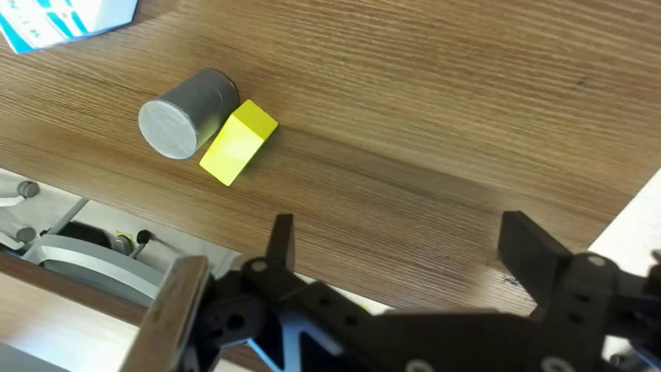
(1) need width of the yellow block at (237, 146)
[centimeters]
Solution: 3.0cm
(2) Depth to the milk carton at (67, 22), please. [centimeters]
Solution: 24.3cm
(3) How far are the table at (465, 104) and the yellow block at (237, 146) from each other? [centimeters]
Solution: 15.8cm
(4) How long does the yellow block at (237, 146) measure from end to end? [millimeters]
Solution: 64mm
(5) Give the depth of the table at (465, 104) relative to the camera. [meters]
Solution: 0.243m
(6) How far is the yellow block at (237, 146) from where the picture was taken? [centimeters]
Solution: 27.3cm
